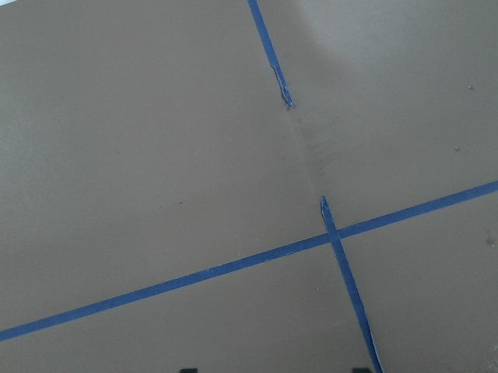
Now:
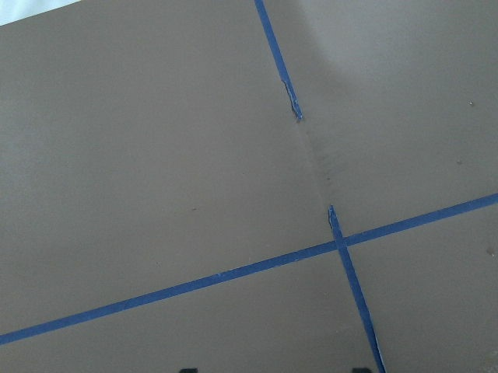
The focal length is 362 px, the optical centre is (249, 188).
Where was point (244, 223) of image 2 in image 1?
[233, 216]
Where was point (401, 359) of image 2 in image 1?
[398, 355]
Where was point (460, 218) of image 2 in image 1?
[458, 208]
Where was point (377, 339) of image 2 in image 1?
[373, 335]
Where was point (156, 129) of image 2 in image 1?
[139, 119]
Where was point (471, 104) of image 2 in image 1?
[470, 87]
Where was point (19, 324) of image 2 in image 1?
[1, 325]
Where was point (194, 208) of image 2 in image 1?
[180, 202]
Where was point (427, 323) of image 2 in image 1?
[425, 318]
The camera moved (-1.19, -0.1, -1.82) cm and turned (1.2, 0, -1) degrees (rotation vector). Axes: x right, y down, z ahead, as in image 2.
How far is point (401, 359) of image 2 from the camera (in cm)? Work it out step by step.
Match in image 1: (398, 355)
Lens distortion: small
Corrected for the turn = (398, 355) rotated by (-1.2, 0, 1) degrees = (396, 367)
Parallax in y = 367 - 359 = 8 px, too small to triangulate
Depth ~ 35.6 cm
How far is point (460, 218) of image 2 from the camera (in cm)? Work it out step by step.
Match in image 1: (458, 208)
Lens distortion: small
Corrected for the turn = (458, 208) rotated by (-1.2, 0, 1) degrees = (458, 219)
Parallax in x = 458 - 460 = -2 px, too small to triangulate
Depth ~ 38.0 cm
